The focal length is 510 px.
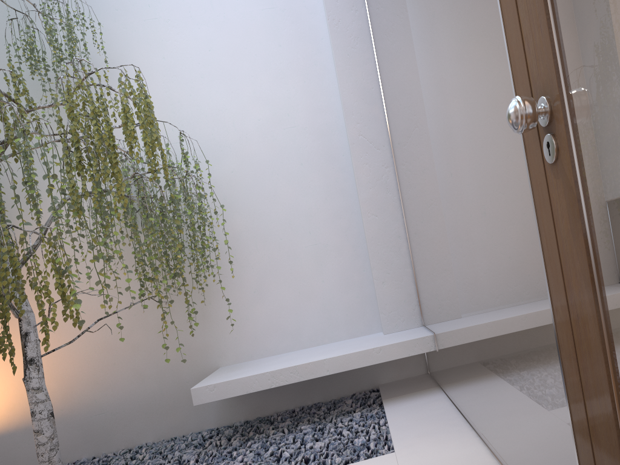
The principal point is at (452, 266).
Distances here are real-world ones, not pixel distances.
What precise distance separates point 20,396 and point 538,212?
3898 millimetres

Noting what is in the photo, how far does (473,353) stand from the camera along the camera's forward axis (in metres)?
2.16

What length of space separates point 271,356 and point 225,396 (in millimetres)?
711

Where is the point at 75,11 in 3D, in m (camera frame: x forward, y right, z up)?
(3.46, -2.60, 1.74)

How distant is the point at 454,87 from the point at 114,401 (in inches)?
129

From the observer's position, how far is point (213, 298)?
3.61m

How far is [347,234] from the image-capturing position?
380cm

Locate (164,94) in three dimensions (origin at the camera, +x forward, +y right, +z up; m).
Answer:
(3.57, -2.05, 1.21)

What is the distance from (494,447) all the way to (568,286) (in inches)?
48.2

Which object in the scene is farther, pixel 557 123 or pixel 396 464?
pixel 396 464

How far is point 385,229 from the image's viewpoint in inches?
144

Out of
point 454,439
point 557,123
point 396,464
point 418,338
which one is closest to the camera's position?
point 557,123

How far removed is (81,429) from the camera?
345 centimetres

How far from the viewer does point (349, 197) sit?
381cm

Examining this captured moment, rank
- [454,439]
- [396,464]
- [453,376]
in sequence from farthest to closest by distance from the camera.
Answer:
[453,376]
[454,439]
[396,464]

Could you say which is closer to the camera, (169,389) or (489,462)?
(489,462)

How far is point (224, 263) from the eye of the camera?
3.63 metres

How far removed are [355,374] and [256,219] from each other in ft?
4.44

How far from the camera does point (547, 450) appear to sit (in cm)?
142

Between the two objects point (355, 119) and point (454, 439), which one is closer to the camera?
point (454, 439)

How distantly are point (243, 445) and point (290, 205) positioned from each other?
1659mm

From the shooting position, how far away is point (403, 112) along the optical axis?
2867 mm

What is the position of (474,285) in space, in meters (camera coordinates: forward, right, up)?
(1.93, 0.08, -0.07)
